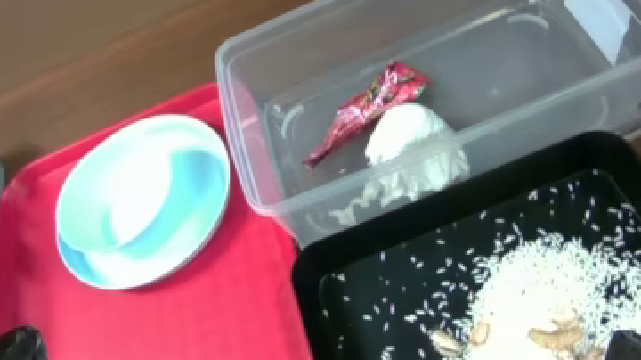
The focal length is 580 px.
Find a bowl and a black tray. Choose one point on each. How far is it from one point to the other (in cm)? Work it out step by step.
Bowl: at (145, 191), depth: about 57.0 cm
Black tray: at (504, 202), depth: about 45.8 cm
Difference in the image plane: about 32.0 cm
Depth difference = 57.0 - 45.8 = 11.2 cm
Total distance = sqrt(difference in the image plane^2 + depth difference^2) = sqrt(32.0^2 + 11.2^2) = 33.9 cm
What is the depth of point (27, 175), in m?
0.620
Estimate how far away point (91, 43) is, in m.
0.724
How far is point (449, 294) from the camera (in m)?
0.433
